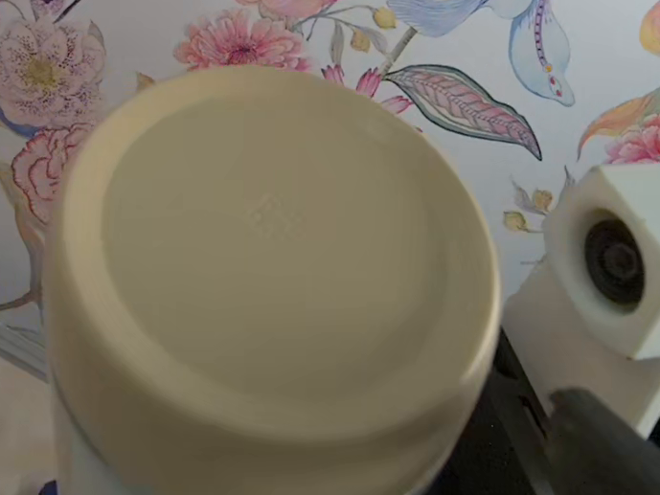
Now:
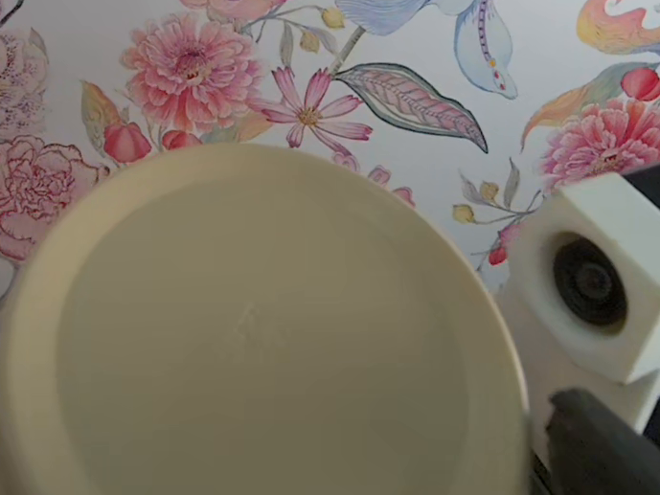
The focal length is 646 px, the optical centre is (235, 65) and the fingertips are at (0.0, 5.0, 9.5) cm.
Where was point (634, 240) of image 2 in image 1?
out of view
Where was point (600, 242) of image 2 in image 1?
[627, 220]
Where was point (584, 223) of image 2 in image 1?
[615, 200]
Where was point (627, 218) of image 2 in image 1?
out of view
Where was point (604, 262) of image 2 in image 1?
[631, 242]
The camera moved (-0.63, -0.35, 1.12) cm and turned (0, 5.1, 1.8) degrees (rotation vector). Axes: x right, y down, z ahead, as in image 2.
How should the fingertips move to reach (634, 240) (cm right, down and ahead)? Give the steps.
In image 1: out of view, so can't triangulate
Estimated depth ≈ 13.2 cm
Right of the camera ≈ 8.2 cm
Down from the camera ≈ 3.4 cm
From the fingertips = (right, down, depth) - fingertips = (8.2, 3.4, 13.2) - (0.0, 5.0, 9.5) = (8.2, -1.6, 3.7) cm
Between the fingers? no
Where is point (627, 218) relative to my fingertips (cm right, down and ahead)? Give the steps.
In image 1: out of view, so can't triangulate
Estimated depth ≈ 13.7 cm
Right of the camera ≈ 8.4 cm
Down from the camera ≈ 3.1 cm
From the fingertips = (right, down, depth) - fingertips = (8.4, 3.1, 13.7) - (0.0, 5.0, 9.5) = (8.4, -1.9, 4.2) cm
Between the fingers? no
